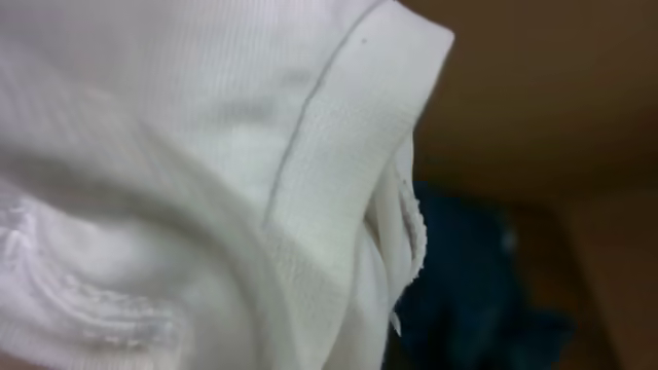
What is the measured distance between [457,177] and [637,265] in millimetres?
391

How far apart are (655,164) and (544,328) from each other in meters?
0.296

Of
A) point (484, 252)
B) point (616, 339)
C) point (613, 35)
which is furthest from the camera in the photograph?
point (616, 339)

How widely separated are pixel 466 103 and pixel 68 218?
0.371 m

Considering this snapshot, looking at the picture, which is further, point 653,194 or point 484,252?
point 653,194

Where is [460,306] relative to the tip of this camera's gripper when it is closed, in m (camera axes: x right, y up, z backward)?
(0.156, -0.108, -0.290)

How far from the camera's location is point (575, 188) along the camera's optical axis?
54.7 cm

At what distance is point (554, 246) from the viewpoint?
25.27 inches

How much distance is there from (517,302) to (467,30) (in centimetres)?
34.1

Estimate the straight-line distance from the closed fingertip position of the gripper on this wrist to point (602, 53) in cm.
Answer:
36.2

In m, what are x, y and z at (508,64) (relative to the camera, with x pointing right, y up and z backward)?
(0.173, 0.114, -0.314)

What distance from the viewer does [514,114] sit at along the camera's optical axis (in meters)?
0.381

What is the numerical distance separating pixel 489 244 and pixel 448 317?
0.446ft

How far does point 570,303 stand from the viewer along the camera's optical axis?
0.583m

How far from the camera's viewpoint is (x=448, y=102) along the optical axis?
36.5 cm

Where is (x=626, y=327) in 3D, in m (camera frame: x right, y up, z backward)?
(0.544, -0.259, -0.598)

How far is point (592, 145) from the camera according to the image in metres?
0.434

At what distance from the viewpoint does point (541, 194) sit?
0.571 meters

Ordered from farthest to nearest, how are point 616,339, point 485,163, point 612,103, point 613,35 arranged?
1. point 616,339
2. point 485,163
3. point 612,103
4. point 613,35

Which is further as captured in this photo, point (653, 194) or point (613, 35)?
point (653, 194)

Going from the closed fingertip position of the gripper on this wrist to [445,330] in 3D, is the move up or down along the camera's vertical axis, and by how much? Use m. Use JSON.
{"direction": "down", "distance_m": 0.131}

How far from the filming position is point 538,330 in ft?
1.349

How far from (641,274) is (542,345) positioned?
1.136ft

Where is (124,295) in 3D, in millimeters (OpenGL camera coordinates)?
(-52, -29, -86)

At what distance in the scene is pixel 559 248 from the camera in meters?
0.643

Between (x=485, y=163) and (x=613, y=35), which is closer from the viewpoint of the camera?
(x=613, y=35)
